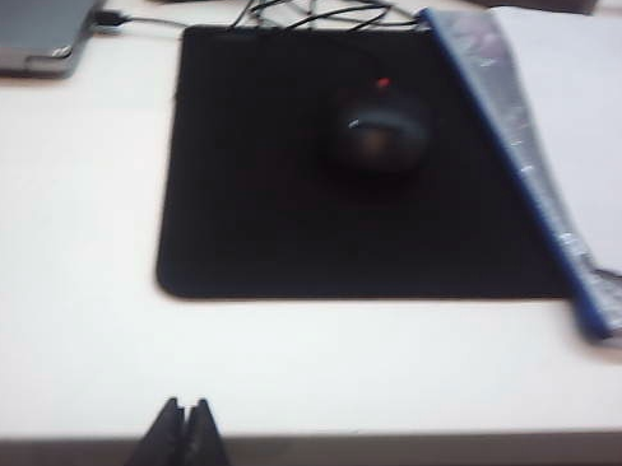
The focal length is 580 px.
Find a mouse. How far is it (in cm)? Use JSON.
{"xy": [379, 130], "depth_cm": 31.1}
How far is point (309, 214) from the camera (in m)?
0.30
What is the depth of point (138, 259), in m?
0.27
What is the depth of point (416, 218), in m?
0.30
